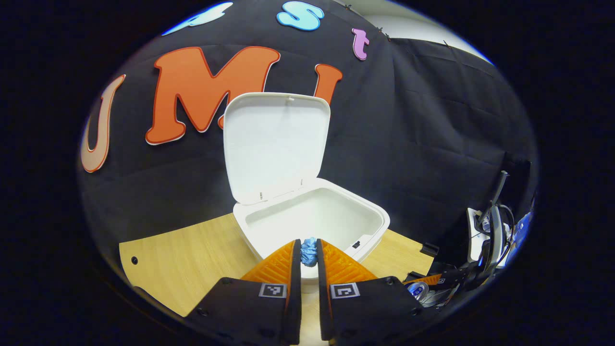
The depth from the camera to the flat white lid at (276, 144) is 239 mm.
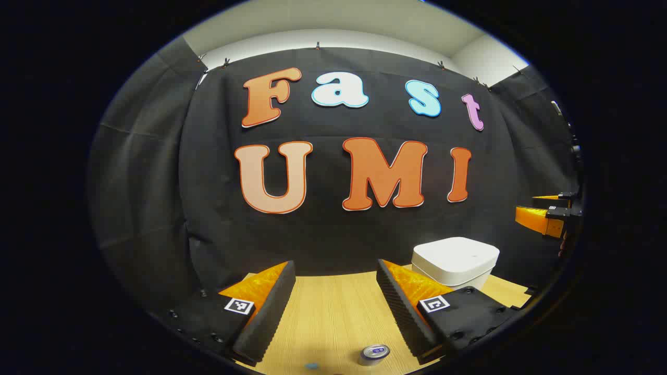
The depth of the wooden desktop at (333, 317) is 377 mm.
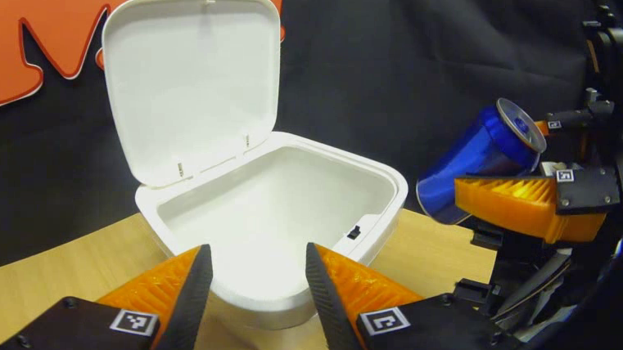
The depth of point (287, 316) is 145 mm.
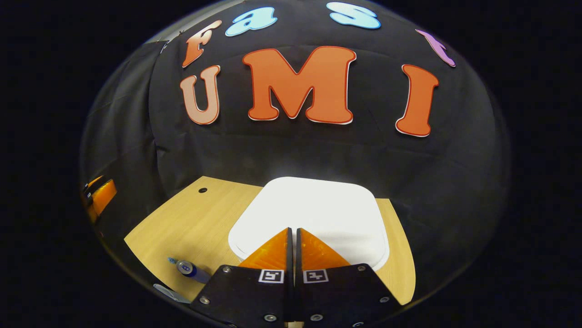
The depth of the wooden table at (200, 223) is 500 mm.
